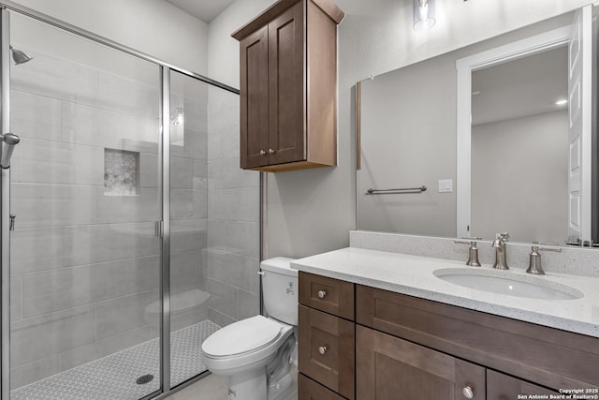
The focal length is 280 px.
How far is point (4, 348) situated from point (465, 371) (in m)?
1.92

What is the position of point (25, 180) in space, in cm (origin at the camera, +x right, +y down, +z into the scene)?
(-148, -11, 150)

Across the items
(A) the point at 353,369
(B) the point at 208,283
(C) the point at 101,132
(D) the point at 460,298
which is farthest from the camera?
(B) the point at 208,283

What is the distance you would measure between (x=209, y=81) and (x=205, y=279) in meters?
1.49

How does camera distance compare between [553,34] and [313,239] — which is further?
[313,239]

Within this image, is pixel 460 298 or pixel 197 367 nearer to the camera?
pixel 460 298

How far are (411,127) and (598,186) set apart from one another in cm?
74

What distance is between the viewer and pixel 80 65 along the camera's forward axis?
172 cm

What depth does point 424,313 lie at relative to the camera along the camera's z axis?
0.84 meters

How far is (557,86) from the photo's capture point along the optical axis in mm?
1073

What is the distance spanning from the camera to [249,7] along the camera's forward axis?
7.51ft

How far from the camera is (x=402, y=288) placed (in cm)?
89

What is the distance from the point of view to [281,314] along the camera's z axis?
5.56ft

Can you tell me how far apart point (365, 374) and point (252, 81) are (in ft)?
5.46

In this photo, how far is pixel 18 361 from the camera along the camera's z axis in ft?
4.80

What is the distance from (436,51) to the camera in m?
1.37

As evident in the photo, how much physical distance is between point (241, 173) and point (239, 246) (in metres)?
0.59

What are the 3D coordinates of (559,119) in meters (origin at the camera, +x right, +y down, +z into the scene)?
(1.00, -0.31, 1.07)

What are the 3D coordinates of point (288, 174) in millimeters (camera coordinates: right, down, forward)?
(-78, -183, 2008)

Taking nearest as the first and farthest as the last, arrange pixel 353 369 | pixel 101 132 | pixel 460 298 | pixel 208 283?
pixel 460 298, pixel 353 369, pixel 101 132, pixel 208 283

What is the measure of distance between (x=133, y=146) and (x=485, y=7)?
2.08 meters

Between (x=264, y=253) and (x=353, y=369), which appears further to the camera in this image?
(x=264, y=253)

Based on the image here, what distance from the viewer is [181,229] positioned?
1.96 m
